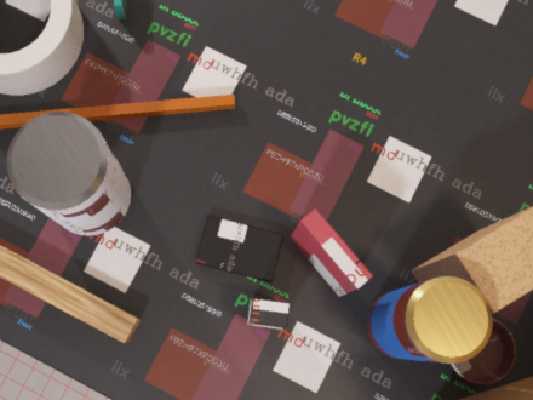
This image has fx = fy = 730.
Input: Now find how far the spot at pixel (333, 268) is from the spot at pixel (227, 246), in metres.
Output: 0.10 metres
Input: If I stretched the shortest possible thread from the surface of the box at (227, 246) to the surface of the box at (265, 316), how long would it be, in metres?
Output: 0.02 metres
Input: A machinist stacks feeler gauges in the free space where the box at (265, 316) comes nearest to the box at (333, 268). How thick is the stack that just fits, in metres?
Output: 0.04 metres
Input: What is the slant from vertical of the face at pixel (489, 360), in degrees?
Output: 90°
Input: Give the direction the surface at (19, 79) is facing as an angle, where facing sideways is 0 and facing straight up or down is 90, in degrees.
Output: 0°
